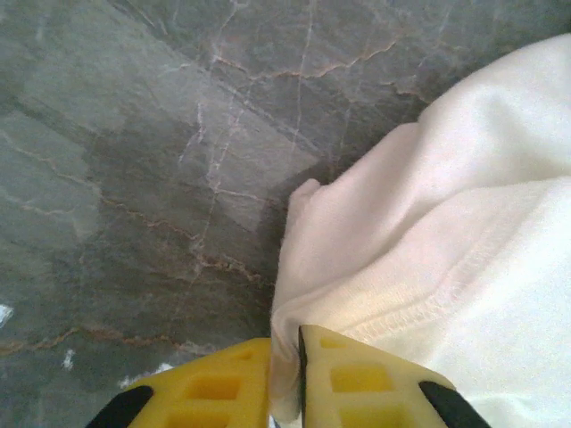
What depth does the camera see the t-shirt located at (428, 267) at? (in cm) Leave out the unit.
9.3
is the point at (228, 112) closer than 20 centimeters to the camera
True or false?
true
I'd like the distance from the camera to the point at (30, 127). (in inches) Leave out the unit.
3.3
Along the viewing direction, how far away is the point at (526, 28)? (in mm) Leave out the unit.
130
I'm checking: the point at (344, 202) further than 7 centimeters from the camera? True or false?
true
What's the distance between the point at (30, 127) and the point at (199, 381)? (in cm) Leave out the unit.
7.1
